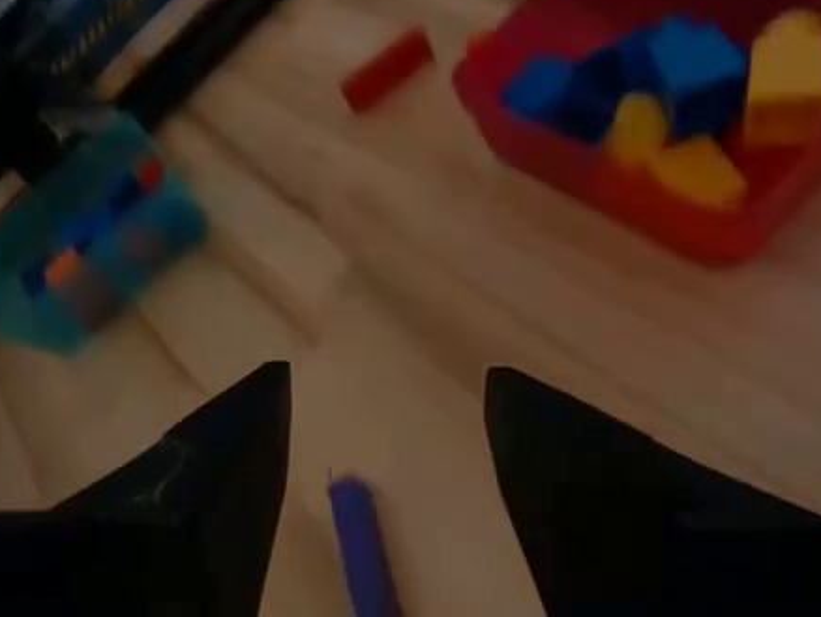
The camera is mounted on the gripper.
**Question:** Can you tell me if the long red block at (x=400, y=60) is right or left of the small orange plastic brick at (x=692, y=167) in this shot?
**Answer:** left

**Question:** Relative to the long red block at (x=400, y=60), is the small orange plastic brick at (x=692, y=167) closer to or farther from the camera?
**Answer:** closer

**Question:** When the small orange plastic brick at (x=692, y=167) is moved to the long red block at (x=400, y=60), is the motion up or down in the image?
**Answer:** up

